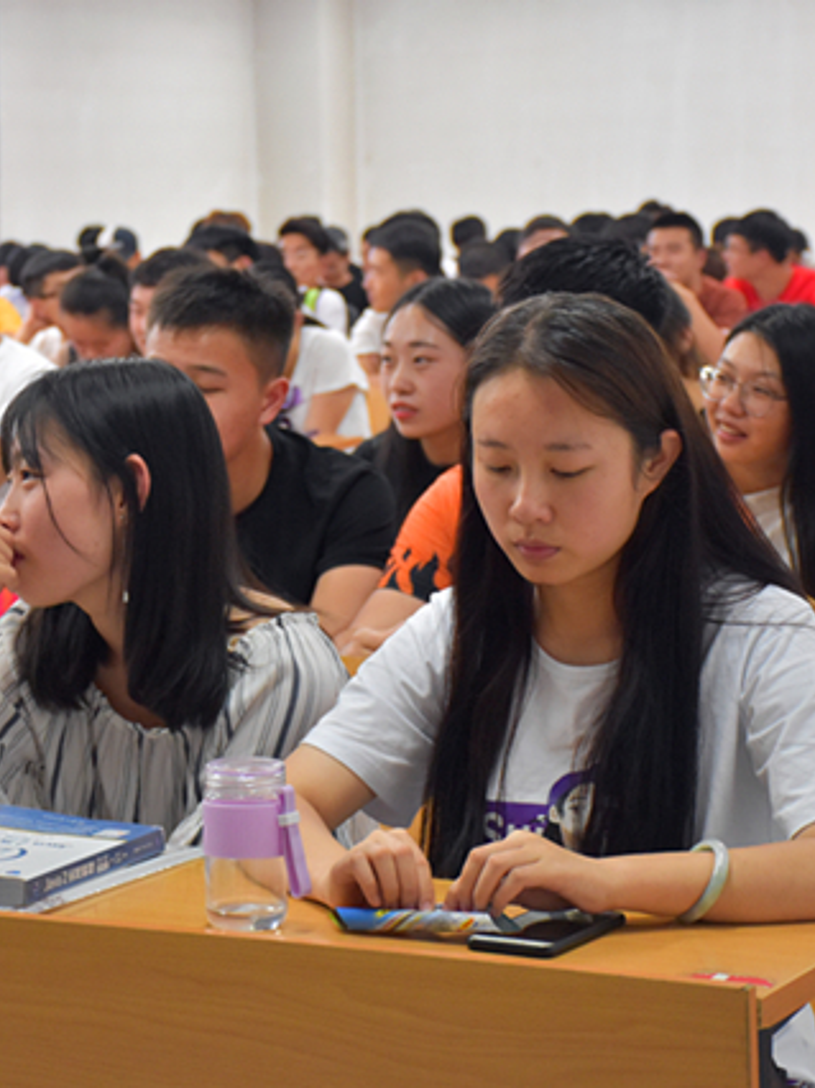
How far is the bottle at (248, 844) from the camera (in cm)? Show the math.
Edge pixels: (249, 758), (259, 930)
True span ≈ 14.1 cm
Span in the image = √((259 − 249)² + (930 − 758)²) = 172 px
Focal length ≈ 3260 px
Depth = focal length × true span / span in the image = 3260 × 14.1 / 172 = 267.2 cm
